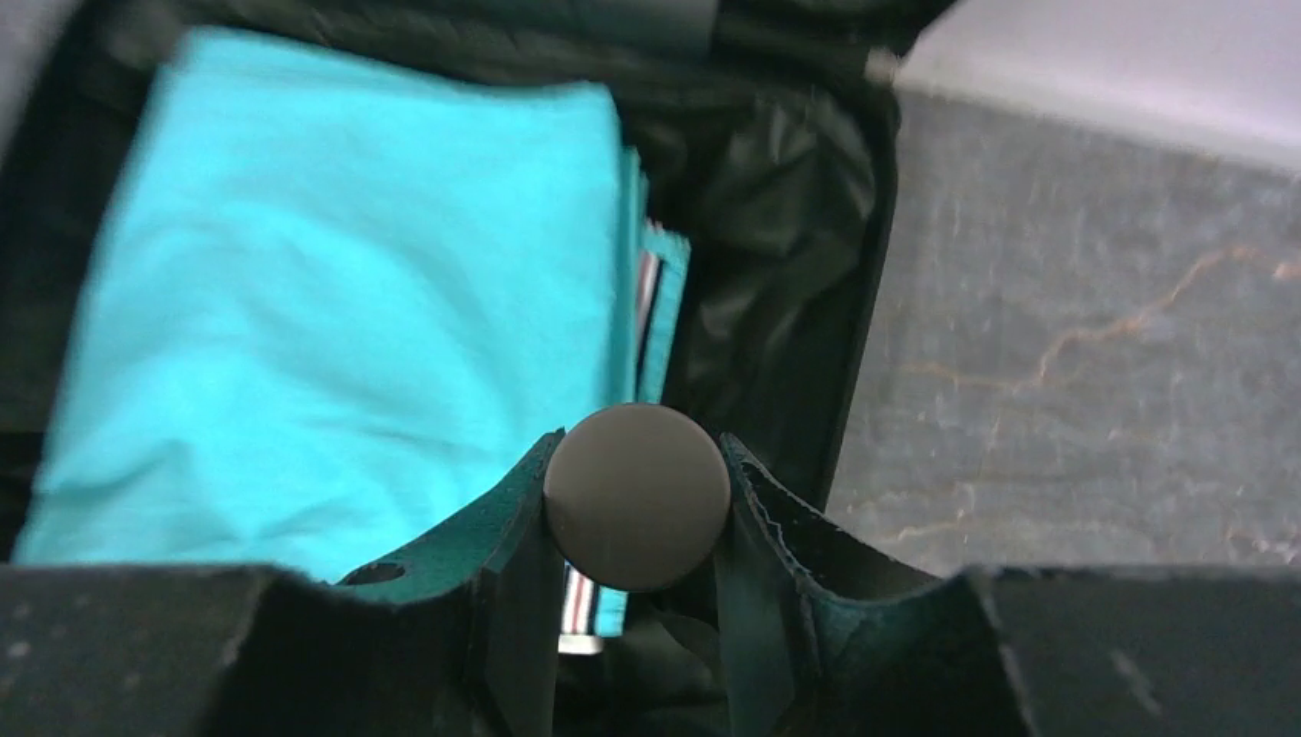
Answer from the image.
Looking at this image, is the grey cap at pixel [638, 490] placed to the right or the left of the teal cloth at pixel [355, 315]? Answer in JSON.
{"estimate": "right"}
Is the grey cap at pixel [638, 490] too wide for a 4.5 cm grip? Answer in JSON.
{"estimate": false}
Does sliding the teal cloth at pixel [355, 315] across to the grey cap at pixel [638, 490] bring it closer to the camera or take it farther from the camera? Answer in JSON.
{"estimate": "closer"}
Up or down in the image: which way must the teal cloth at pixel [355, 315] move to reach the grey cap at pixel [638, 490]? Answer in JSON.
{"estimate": "down"}
